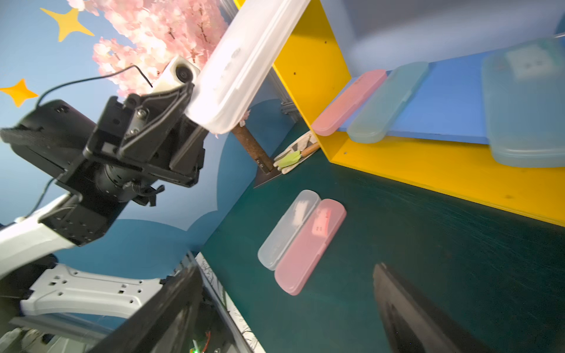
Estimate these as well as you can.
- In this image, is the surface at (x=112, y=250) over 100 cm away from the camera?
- no
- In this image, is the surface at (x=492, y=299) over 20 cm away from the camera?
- yes
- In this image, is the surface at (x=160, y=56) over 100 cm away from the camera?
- no
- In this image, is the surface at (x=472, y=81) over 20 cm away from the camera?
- yes
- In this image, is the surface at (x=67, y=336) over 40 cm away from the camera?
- yes
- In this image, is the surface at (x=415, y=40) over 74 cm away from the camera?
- no
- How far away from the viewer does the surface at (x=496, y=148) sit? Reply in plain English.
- 22.3 cm or so.
